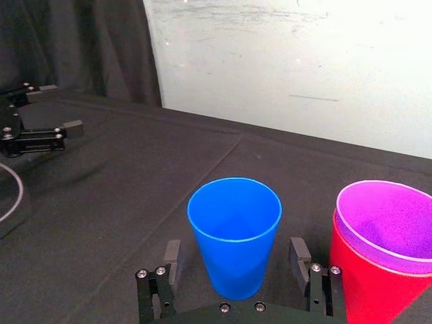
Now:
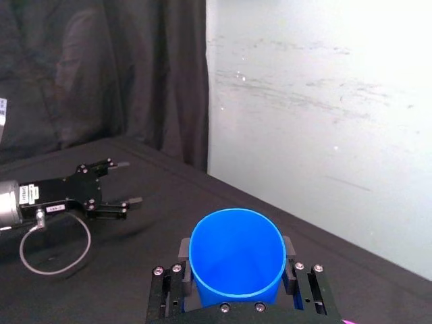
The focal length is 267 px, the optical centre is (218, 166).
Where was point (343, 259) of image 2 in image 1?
[331, 156]
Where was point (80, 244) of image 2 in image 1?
[13, 200]
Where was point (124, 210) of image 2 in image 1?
[59, 135]
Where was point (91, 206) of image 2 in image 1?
[7, 135]
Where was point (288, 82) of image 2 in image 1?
out of view
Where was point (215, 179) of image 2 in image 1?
[173, 111]
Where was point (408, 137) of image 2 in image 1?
[372, 30]
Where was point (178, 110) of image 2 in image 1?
[116, 51]
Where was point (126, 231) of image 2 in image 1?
[74, 176]
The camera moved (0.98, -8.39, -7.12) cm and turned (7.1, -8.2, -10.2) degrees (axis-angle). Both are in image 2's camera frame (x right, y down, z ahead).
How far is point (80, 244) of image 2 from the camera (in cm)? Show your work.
In image 1: (13, 200)
Lens distortion: small
Without the rotation = (13, 200) rotated by (-7.1, 8.2, 10.2) degrees = (60, 198)
Disparity in y = 198 - 244 = -46 px
Pixels from centre = 198 - 166 = 32 px
Depth = (focal length * move down - pixels from centre * move ahead) / disparity = (267 * (-8.39) - 32 * (-7.12)) / (-46) = (-2240.13 - (-227.84)) / (-46) = -2012.29 / (-46) = 43.7 cm
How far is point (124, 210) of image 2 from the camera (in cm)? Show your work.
In image 1: (59, 135)
Lens distortion: small
Without the rotation = (59, 135) rotated by (-7.1, 8.2, 10.2) degrees = (113, 147)
Disparity in y = 147 - 210 = -63 px
Pixels from centre = 147 - 166 = -19 px
Depth = (focal length * move down - pixels from centre * move ahead) / disparity = (267 * (-8.39) - (-19) * (-7.12)) / (-63) = (-2240.13 - 135.28) / (-63) = -2375.41 / (-63) = 37.7 cm
